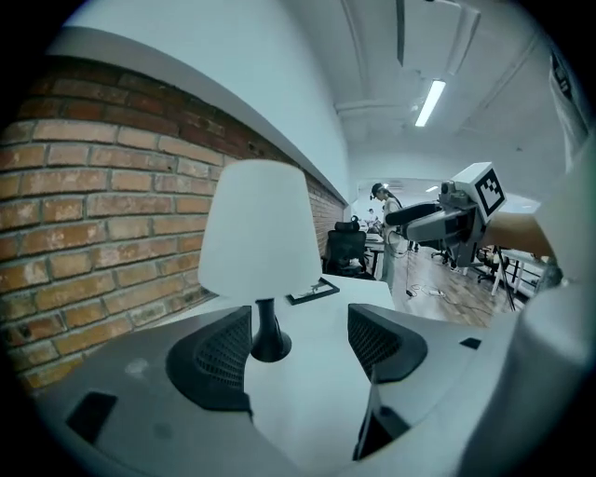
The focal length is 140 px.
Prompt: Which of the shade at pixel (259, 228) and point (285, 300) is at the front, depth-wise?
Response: the shade at pixel (259, 228)

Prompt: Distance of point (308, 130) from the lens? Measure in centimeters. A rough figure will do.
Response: 80cm

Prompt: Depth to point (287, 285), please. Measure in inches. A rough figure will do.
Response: 7in

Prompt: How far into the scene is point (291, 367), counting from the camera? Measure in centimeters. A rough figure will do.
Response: 22cm

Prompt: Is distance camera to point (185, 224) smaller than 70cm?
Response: yes

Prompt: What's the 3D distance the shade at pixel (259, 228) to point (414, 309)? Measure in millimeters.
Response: 2021mm

